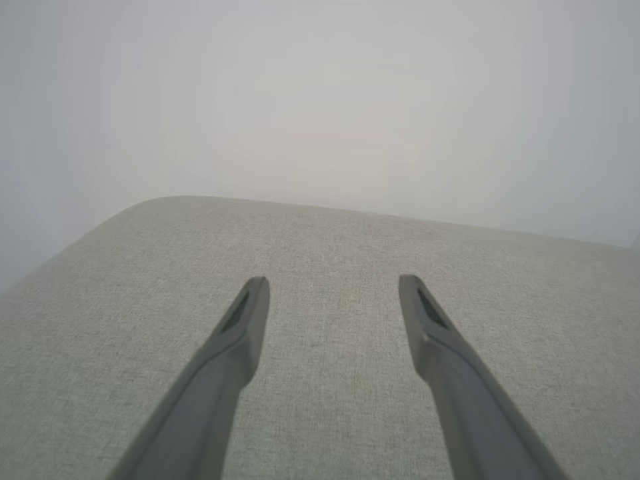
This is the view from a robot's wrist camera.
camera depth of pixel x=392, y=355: 0.259 meters
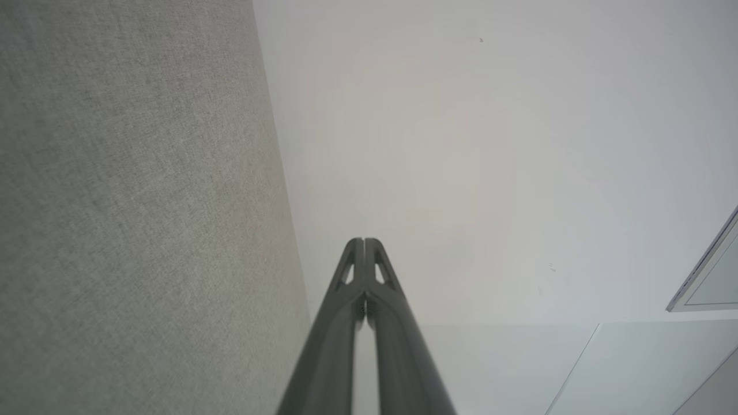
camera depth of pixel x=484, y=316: 0.758 meters
